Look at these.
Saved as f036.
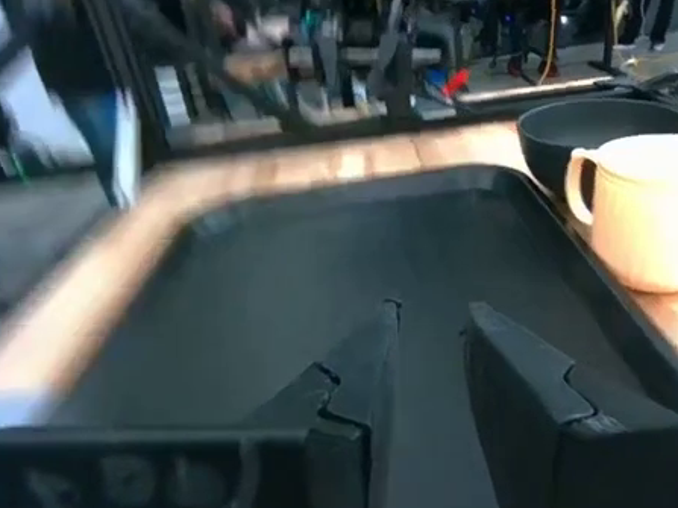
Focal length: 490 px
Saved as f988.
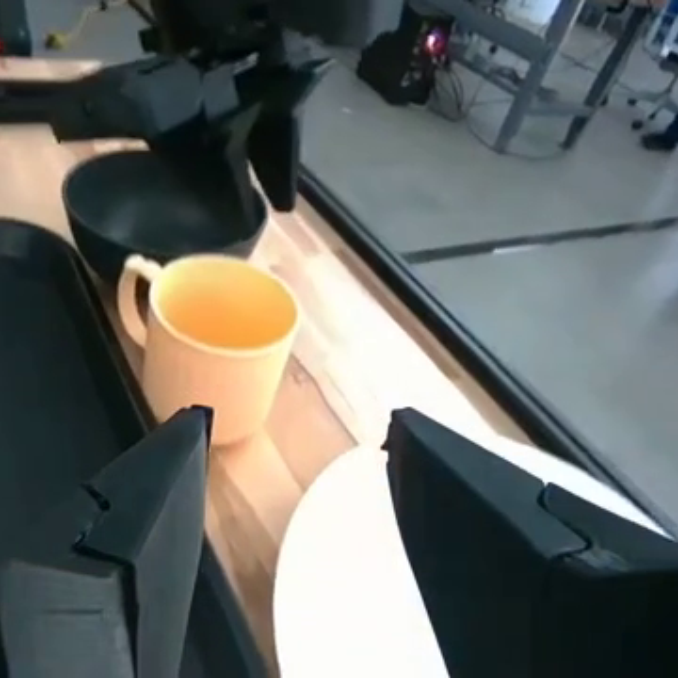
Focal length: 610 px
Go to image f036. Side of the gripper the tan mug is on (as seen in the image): right
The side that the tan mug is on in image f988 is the left.
